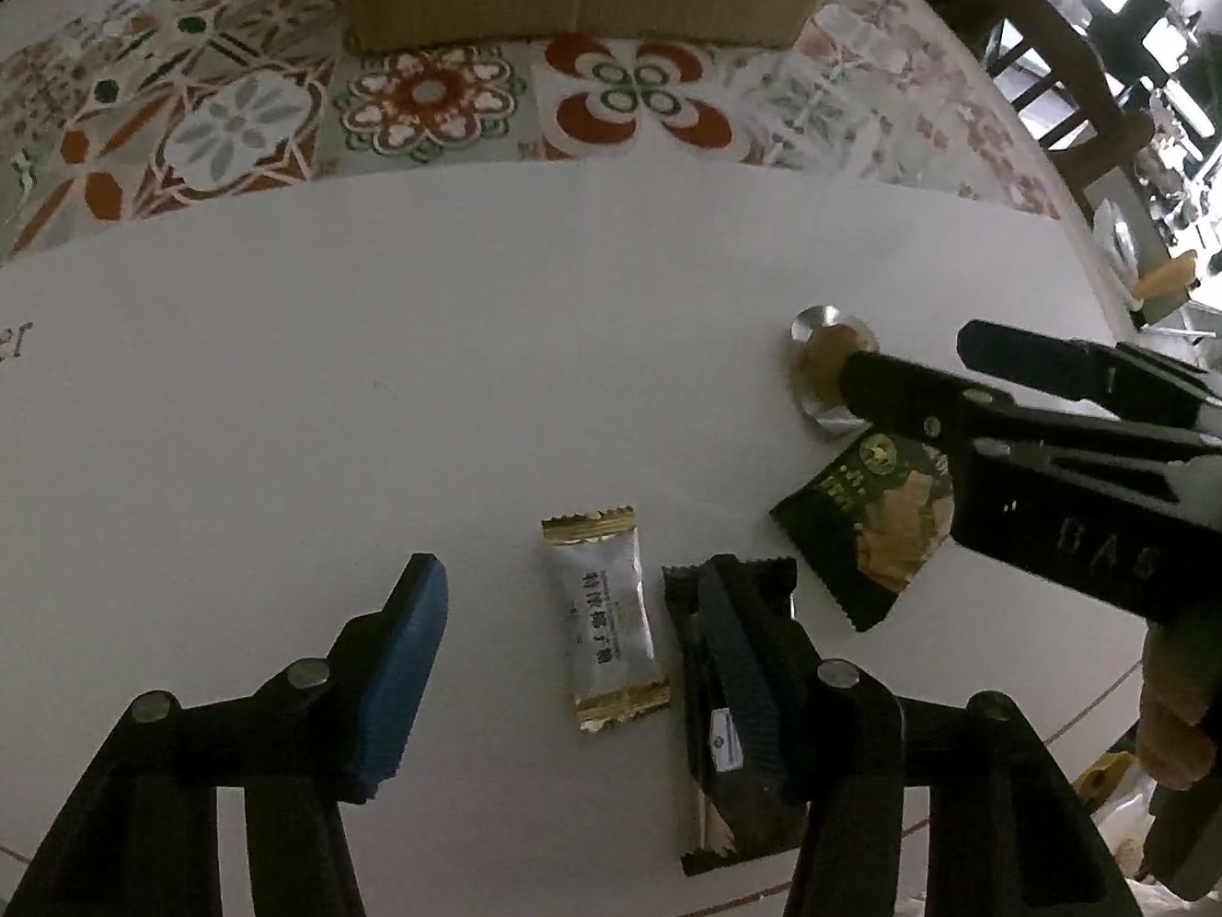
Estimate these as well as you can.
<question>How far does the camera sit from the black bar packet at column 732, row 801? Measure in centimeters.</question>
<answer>About 12.2 cm.</answer>
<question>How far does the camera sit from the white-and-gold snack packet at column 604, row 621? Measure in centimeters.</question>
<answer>About 13.6 cm.</answer>
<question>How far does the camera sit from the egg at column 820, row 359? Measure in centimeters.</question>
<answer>About 17.1 cm.</answer>
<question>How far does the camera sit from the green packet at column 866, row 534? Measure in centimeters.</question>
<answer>About 15.2 cm.</answer>
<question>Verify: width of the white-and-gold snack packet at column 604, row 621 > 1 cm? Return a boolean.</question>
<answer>true</answer>
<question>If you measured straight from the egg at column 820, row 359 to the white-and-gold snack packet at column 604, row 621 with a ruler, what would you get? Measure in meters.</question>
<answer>That's roughly 0.107 m.</answer>
